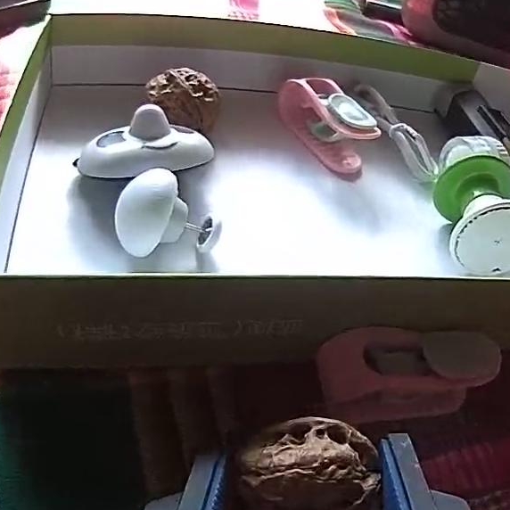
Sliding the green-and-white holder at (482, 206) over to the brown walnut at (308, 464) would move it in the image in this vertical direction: down.
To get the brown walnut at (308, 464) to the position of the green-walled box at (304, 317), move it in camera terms 1 mm left, 29 mm up and 26 mm forward.
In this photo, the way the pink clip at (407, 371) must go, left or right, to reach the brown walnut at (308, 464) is left.
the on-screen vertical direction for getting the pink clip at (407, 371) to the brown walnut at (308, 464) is down
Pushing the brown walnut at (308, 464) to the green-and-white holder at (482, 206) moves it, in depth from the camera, farther
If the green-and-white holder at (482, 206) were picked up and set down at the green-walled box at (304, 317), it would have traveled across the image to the left.
